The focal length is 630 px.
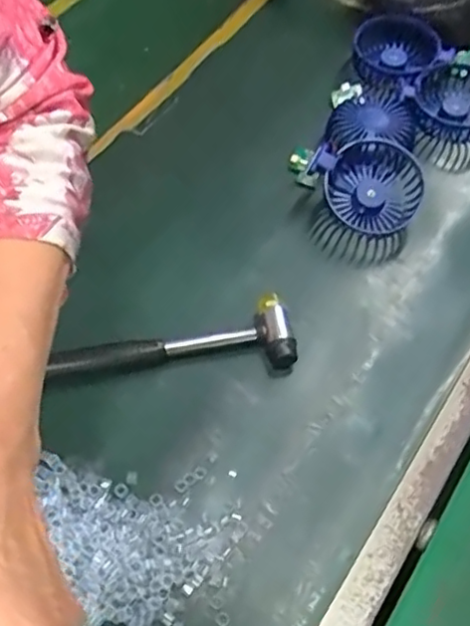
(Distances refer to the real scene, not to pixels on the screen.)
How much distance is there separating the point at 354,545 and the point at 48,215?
304 mm

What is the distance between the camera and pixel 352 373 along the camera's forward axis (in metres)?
0.507

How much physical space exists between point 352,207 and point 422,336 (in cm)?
14.1

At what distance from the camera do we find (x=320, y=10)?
824mm

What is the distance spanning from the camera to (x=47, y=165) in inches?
12.99

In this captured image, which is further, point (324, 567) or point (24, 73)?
point (324, 567)

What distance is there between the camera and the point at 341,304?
1.782 ft

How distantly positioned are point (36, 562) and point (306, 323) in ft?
1.090

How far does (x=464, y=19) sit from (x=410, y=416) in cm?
46.4

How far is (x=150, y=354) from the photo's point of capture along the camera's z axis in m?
0.505

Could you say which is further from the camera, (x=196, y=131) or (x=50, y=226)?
(x=196, y=131)

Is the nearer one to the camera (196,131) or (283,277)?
(283,277)

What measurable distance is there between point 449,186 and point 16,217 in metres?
0.468

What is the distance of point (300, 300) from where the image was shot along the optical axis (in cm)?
54.9

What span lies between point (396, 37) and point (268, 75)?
147mm

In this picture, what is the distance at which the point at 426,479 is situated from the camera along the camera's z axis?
467 millimetres

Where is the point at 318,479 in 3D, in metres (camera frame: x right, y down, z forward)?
(0.063, 0.125, 0.465)

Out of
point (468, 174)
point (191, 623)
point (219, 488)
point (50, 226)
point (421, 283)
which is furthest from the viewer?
point (468, 174)

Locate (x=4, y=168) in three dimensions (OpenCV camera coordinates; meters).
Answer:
(-0.114, -0.071, 0.321)

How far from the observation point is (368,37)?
2.360ft

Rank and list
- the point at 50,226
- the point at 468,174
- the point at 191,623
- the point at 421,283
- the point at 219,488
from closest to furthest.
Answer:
the point at 50,226, the point at 191,623, the point at 219,488, the point at 421,283, the point at 468,174

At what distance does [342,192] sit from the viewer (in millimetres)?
583

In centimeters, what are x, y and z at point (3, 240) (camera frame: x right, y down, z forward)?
(-11.1, -3.4, 30.7)
